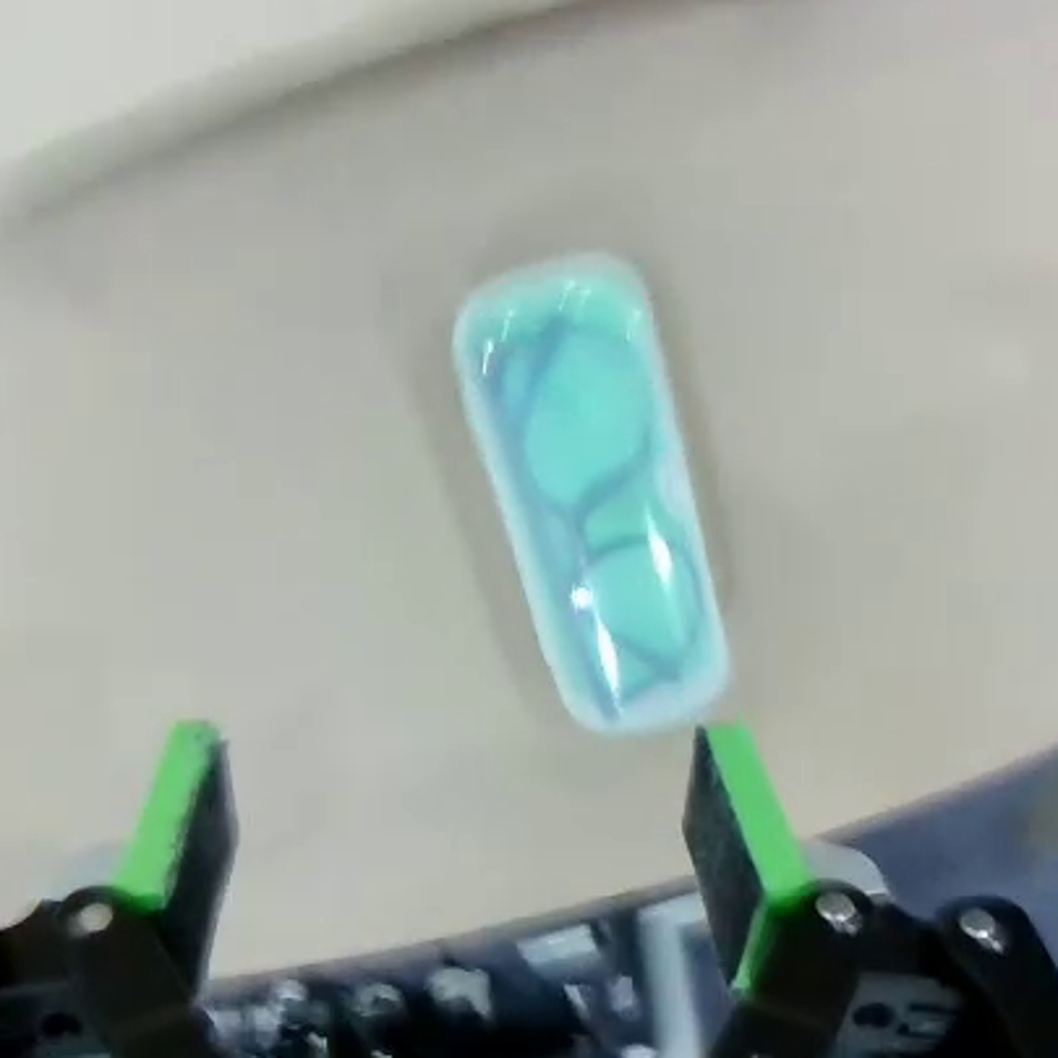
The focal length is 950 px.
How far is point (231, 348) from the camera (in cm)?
30.4
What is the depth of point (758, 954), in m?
0.099
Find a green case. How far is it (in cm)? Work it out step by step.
Position in the image: (594, 529)
Edges: (534, 264), (651, 730)
Apparent span = sqrt((651 - 534)^2 + (730 - 264)^2) = 480 px
Actual span ≈ 16.4 cm
Depth = focal length * actual span / apparent span = 950 * 16.4 / 480 = 32.5 cm
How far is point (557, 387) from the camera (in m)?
0.293
